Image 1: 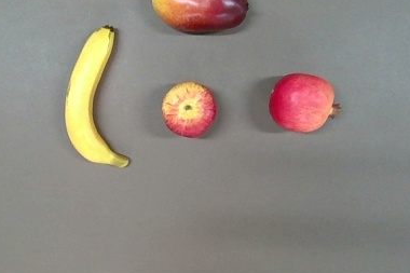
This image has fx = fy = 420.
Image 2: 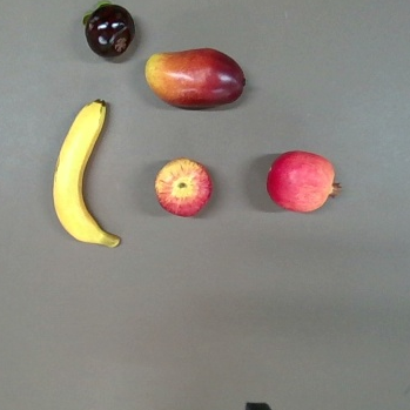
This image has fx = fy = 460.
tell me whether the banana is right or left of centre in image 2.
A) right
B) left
B)
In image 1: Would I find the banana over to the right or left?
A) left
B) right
A)
